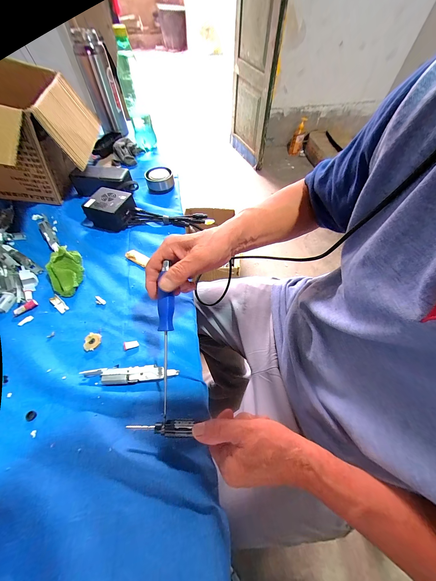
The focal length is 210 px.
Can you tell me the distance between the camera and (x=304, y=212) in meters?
0.37

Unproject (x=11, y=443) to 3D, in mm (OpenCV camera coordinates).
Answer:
(-245, 182, 251)

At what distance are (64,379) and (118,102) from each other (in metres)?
0.77

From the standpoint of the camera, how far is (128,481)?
0.23m

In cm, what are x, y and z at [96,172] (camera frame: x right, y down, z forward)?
(-27.8, -27.0, 48.4)

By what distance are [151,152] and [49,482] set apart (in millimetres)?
745

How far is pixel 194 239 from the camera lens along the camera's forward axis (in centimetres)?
26.7

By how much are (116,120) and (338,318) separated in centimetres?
84.2

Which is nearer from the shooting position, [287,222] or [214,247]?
[214,247]

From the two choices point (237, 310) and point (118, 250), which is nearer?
point (118, 250)

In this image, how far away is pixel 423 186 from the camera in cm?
16.2

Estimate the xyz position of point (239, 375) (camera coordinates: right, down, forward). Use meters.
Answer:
(0.070, 0.284, 0.708)

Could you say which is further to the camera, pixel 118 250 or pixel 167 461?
pixel 118 250

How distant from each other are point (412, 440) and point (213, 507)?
0.21m

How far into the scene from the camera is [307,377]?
302mm

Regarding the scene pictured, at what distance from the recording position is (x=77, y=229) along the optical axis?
0.45 meters

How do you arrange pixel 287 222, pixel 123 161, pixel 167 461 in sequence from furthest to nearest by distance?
pixel 123 161, pixel 287 222, pixel 167 461

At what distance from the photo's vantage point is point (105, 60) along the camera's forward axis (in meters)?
0.56

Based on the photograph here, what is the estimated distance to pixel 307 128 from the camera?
167.0cm

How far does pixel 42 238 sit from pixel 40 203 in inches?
4.59

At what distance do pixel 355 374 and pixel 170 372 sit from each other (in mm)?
235

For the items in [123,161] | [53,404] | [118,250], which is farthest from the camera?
[123,161]

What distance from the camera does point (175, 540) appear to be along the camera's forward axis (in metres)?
0.21
